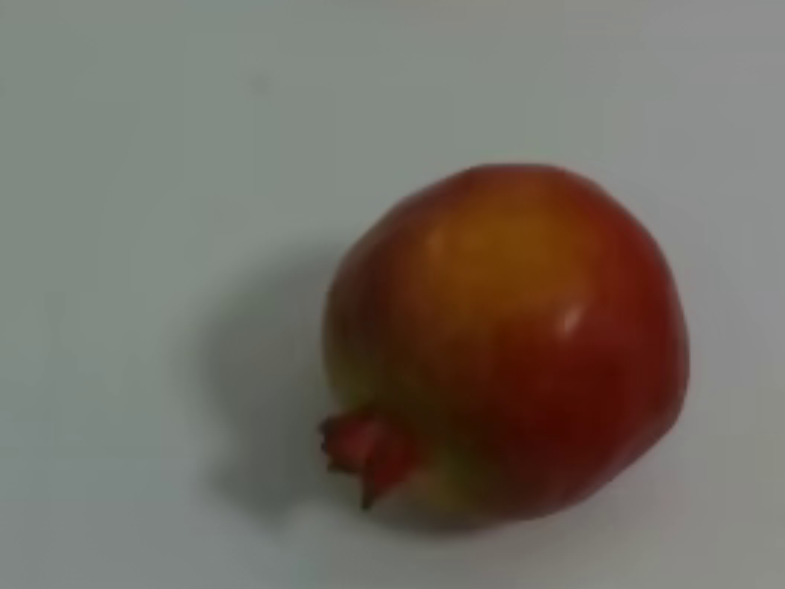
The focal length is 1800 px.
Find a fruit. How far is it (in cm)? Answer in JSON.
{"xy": [504, 325], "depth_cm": 37.2}
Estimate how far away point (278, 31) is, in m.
0.513
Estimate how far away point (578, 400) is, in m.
0.372
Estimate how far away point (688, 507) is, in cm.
41.7
